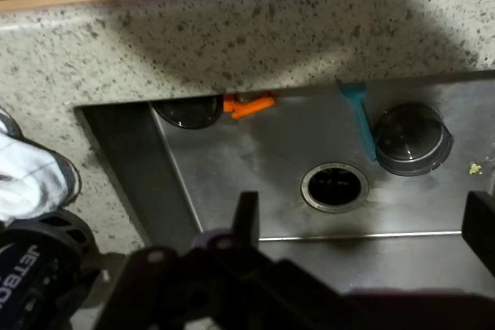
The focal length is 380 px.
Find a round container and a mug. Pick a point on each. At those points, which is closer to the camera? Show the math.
Round container: at (410, 139), depth ≈ 55.6 cm
Mug: at (11, 282), depth ≈ 39.6 cm
Comparison: 39.6 < 55.6
Closer to the camera: mug
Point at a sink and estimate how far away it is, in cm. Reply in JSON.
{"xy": [244, 162], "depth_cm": 62.7}
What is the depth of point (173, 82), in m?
0.368
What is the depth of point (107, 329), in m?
0.082
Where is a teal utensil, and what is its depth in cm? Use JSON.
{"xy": [361, 121], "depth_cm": 55.8}
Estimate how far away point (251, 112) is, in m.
0.546
